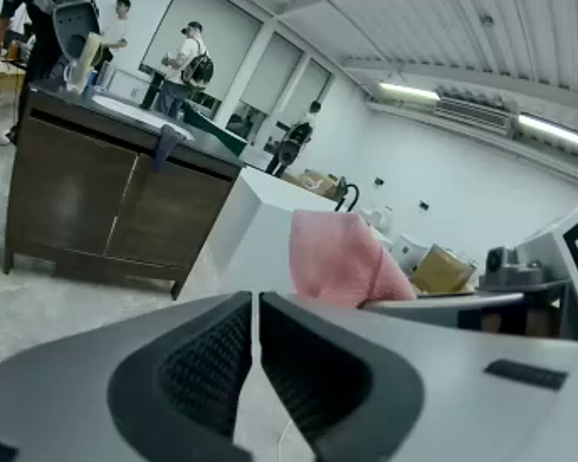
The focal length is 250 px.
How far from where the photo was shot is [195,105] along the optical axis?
12.529 ft

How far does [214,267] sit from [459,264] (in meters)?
3.288

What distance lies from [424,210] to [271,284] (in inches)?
154.77

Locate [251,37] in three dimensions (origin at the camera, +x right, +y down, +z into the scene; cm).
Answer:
(-57.8, -337.1, 360.6)

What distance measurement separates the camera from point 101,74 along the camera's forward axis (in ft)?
2.427

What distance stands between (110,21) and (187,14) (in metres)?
1.249

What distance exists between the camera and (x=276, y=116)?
179.21 inches

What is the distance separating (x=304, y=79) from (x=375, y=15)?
2104mm

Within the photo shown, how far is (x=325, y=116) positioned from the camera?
485.6cm

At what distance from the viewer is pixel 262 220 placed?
1445 mm

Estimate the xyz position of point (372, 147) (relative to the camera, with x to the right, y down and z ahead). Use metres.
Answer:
(1.895, -1.803, 5.413)

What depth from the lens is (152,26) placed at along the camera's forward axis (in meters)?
2.678

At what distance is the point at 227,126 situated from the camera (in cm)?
431.1

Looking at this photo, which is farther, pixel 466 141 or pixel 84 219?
pixel 466 141

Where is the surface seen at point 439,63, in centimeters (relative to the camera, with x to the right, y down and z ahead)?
(227.7, -227.0, 295.9)

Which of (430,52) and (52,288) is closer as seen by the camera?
(52,288)

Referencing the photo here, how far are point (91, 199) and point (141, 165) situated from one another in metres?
0.220

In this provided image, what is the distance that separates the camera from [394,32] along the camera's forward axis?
2746 mm

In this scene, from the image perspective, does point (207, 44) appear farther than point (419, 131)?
No

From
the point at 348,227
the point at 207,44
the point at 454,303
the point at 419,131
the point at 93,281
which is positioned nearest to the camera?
the point at 454,303

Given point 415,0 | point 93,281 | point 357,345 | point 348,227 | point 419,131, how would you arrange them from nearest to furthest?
1. point 357,345
2. point 348,227
3. point 93,281
4. point 415,0
5. point 419,131

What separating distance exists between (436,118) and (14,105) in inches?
243.77

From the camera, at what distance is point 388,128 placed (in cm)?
511.7
